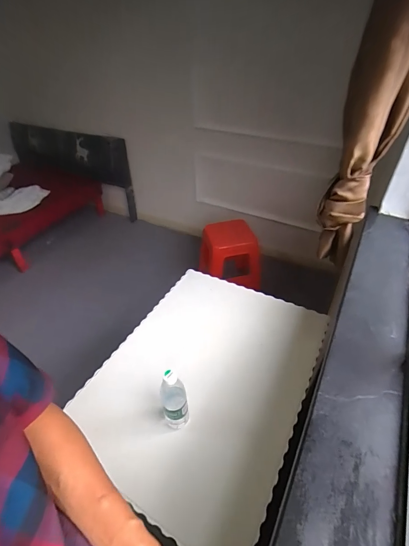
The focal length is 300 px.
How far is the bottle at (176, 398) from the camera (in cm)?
76.1
